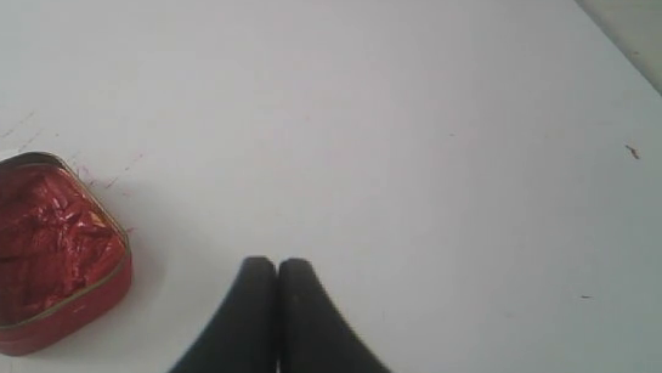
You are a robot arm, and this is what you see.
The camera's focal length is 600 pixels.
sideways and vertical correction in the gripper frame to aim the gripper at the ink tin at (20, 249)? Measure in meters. The gripper should go 0.129 meters left and 0.086 meters down.
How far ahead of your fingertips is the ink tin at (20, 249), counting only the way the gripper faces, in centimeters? 17.3 centimeters or so.
